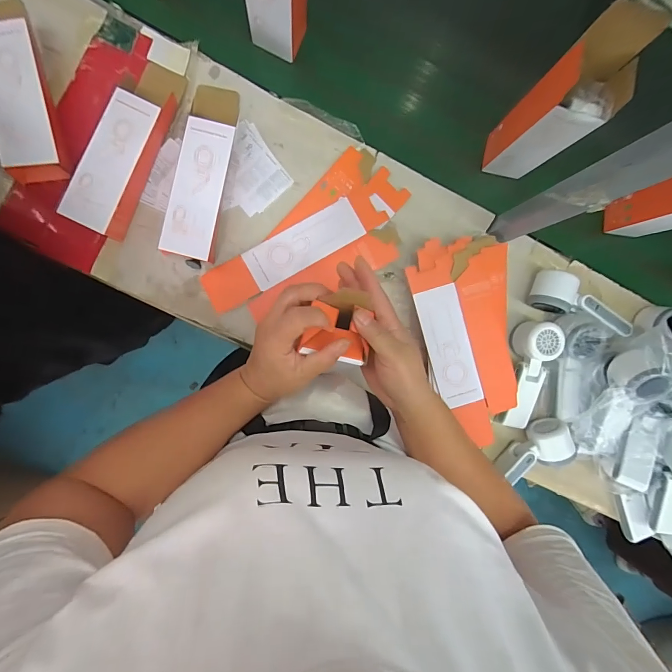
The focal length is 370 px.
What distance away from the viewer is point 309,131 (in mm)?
536

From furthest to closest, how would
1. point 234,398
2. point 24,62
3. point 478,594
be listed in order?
point 24,62 → point 234,398 → point 478,594

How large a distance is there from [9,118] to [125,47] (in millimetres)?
178

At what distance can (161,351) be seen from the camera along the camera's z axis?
1.253 meters

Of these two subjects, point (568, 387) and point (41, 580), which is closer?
point (41, 580)

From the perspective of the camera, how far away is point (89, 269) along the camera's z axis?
521 mm

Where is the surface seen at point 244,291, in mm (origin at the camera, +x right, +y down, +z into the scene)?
(-131, -64, 531)

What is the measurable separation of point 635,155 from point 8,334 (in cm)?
72.4

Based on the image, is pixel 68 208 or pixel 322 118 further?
pixel 322 118

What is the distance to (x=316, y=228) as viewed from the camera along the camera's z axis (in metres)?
0.538

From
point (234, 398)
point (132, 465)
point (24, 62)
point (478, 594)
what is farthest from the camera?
point (24, 62)

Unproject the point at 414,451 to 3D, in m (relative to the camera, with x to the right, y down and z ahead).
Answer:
(0.080, 0.117, 0.375)

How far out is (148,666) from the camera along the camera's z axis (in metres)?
0.153

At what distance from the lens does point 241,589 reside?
17.7cm

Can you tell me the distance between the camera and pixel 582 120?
425mm

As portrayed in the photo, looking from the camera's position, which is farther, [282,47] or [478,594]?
[282,47]

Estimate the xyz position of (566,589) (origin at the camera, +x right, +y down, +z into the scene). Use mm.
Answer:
(160, 176, 257)

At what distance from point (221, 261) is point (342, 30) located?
1.550 feet

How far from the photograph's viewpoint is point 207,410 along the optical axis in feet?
1.178

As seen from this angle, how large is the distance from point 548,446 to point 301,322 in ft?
1.480

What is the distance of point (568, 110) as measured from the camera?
0.421m

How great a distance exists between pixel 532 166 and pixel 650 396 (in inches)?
14.07

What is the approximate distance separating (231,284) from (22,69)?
35.0 cm
